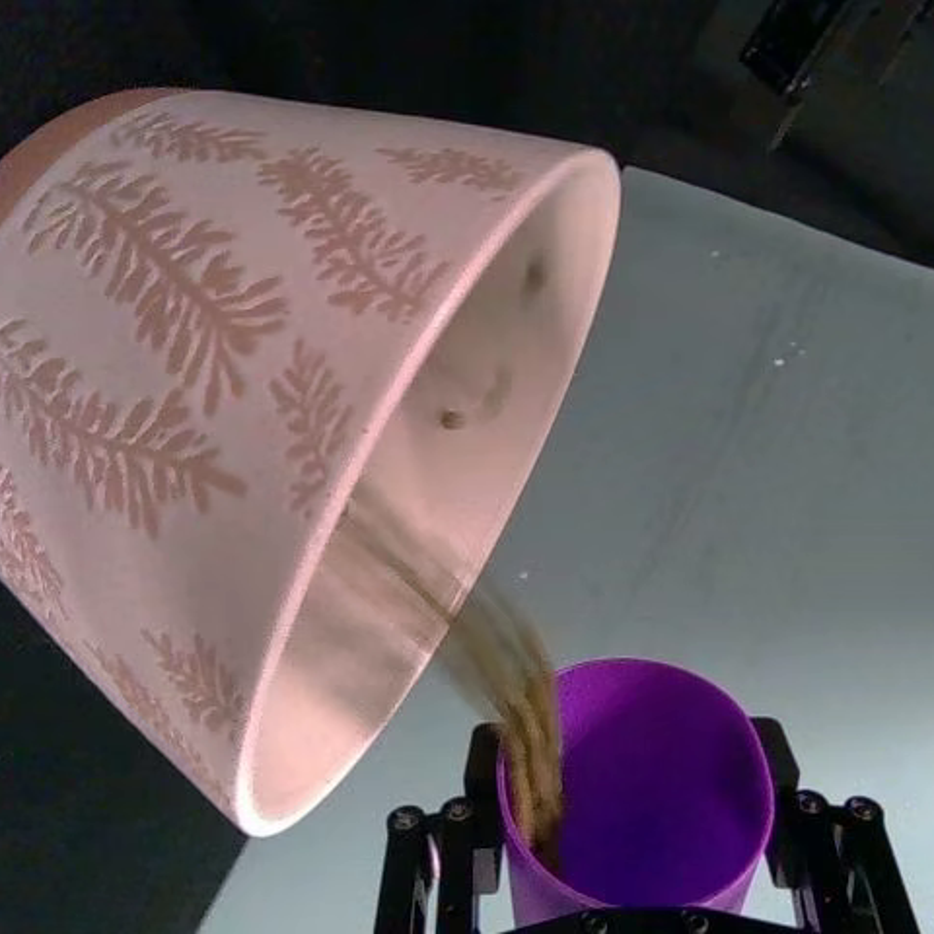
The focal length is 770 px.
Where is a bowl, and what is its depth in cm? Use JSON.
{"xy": [183, 390], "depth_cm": 9.0}
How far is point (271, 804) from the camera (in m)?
0.122
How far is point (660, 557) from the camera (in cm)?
75.2
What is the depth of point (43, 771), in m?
0.222
